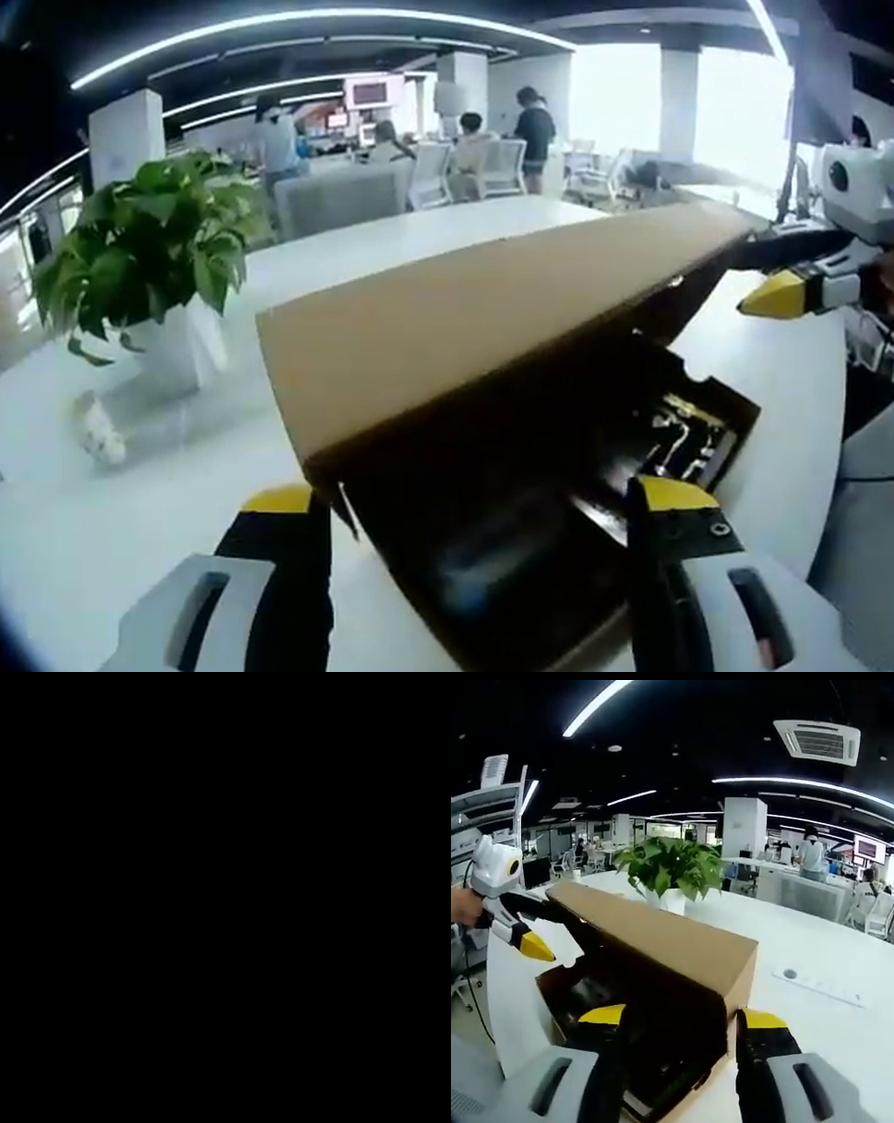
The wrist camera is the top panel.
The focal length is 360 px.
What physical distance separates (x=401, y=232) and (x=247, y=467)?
0.730 metres

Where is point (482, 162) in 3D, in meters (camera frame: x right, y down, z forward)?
(0.286, -1.497, 2.804)

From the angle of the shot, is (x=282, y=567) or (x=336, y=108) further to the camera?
(x=336, y=108)

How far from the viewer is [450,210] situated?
108.7 centimetres

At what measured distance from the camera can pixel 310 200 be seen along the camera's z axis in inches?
39.83

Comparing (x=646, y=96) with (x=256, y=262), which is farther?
(x=646, y=96)

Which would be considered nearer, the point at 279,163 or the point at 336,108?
the point at 279,163

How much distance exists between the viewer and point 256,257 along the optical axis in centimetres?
84.4

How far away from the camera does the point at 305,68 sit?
4.482m

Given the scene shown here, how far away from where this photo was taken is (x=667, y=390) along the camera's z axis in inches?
11.12

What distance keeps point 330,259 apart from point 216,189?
40.8 centimetres

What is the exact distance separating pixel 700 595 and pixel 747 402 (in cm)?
26.9

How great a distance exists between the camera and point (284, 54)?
12.333 ft

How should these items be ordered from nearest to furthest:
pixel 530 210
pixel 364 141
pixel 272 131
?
pixel 530 210 → pixel 272 131 → pixel 364 141

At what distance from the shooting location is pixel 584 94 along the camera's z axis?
4.264m

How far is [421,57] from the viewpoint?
16.414 feet

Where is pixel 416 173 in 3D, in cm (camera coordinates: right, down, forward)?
(-24.8, -124.7, 254.8)

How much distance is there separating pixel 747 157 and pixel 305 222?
4815 millimetres

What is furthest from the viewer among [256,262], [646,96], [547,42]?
[547,42]

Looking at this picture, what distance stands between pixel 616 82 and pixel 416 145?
12.313ft

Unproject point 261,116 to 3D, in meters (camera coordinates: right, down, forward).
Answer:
(-1.468, -1.657, 2.076)

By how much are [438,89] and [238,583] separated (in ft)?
13.723

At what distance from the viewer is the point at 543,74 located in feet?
15.263
